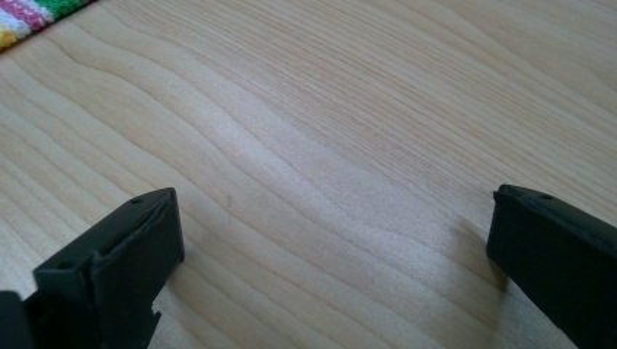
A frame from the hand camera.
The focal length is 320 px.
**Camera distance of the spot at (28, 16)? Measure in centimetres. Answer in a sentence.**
Measured from the camera, the spot at (28, 16) is 13.9 cm away.

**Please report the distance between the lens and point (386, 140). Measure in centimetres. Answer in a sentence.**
Point (386, 140) sits 11.5 cm from the camera.

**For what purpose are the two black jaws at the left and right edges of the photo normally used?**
They are normally used to grasp and hold objects.

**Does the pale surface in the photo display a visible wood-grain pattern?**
Yes, it does.

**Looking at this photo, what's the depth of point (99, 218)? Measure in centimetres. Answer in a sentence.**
The distance between the lens and point (99, 218) is 10.1 cm.

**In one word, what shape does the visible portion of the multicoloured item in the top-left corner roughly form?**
Triangle

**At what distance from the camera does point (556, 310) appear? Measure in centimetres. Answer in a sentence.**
Measured from the camera, point (556, 310) is 6.7 cm away.

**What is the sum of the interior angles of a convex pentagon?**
The interior angles of a convex pentagon sum to 540 degrees.

